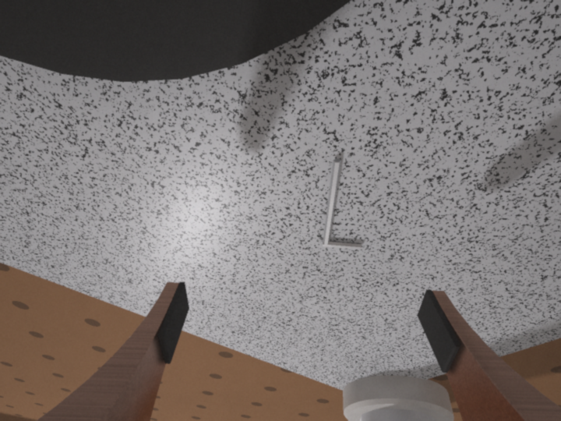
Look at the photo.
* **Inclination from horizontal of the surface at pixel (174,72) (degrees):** 0
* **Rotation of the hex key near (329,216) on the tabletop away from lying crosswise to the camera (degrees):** 90
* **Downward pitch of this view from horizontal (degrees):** 47
